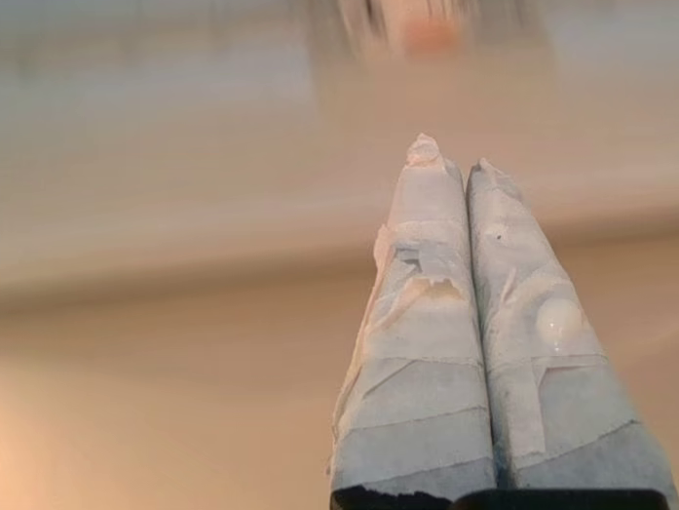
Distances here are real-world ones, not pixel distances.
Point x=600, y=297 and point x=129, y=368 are 17 centimeters apart.
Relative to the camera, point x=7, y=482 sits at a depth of 22 centimeters.
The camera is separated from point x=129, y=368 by 23 centimeters.
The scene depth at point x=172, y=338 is 23 centimeters.
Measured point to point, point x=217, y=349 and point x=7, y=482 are 8 centimeters apart.
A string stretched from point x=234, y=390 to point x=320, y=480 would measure 4 centimeters.
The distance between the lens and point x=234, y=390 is 22 centimeters.
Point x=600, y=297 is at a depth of 22 centimeters.
